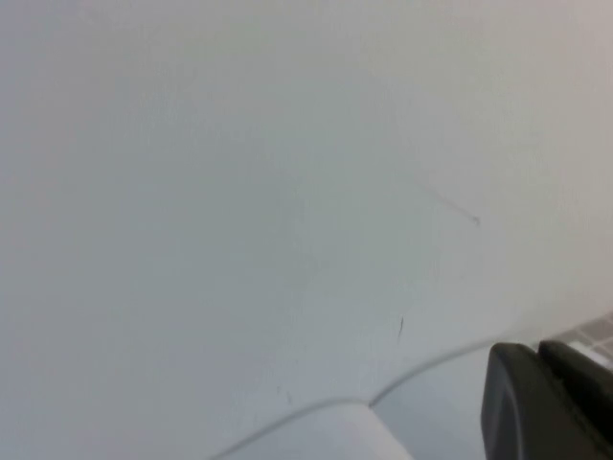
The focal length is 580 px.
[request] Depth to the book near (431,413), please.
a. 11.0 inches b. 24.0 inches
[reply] b.
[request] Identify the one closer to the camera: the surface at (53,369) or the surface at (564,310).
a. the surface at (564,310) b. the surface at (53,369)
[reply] b.
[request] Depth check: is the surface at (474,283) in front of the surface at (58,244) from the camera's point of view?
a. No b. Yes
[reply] a.
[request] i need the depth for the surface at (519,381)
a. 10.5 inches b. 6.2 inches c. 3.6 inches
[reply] c.
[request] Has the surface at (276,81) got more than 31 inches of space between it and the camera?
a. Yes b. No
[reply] b.
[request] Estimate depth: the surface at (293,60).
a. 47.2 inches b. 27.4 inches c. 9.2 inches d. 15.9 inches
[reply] d.
